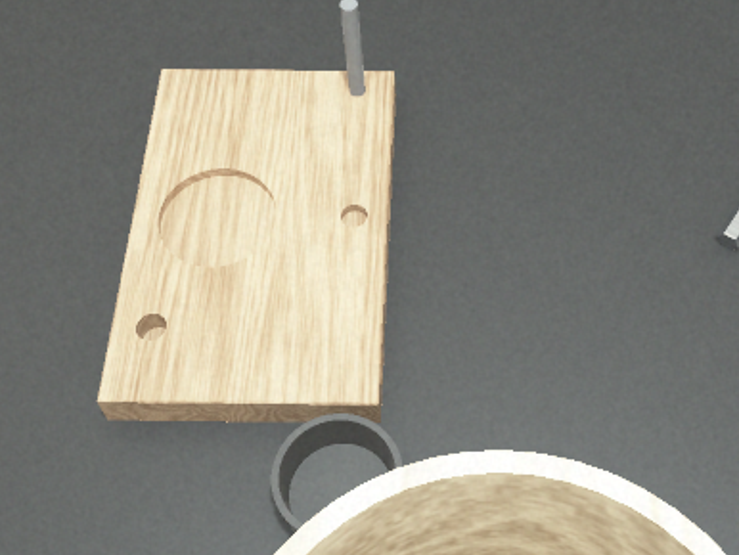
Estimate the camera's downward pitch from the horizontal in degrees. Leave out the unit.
60
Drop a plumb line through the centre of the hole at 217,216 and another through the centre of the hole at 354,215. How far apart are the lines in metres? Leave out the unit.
0.041
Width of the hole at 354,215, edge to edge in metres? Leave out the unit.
0.008
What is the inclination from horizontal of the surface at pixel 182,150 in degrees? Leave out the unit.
0
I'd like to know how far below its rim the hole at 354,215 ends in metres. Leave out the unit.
0.004
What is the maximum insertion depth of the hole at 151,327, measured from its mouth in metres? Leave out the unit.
0.008
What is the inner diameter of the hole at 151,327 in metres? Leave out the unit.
0.009
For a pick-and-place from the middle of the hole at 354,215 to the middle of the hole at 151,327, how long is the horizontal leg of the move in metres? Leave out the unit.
0.067
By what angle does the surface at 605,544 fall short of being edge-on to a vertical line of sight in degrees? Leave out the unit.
0
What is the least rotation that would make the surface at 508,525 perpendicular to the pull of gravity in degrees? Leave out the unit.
90
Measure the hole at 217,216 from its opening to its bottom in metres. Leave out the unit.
0.004
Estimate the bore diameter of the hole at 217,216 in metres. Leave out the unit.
0.035
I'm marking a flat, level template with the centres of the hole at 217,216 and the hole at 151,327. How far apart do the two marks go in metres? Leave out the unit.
0.040
